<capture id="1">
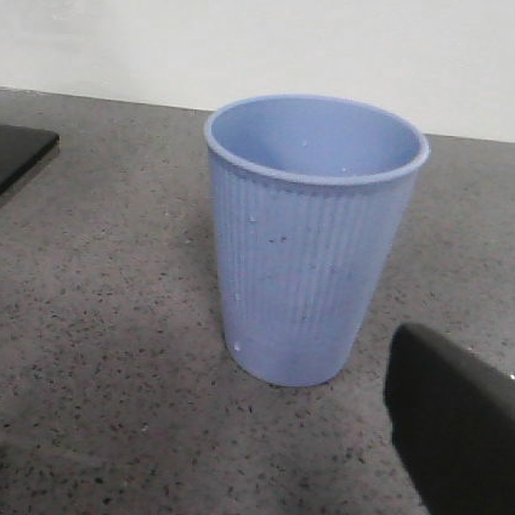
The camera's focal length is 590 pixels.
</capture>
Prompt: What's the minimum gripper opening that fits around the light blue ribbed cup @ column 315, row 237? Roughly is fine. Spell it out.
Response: seven centimetres

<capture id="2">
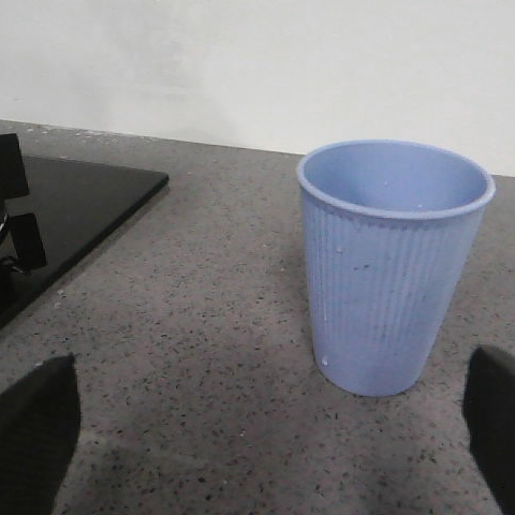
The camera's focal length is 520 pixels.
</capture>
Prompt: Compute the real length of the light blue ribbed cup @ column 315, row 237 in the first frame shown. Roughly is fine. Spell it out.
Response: twelve centimetres

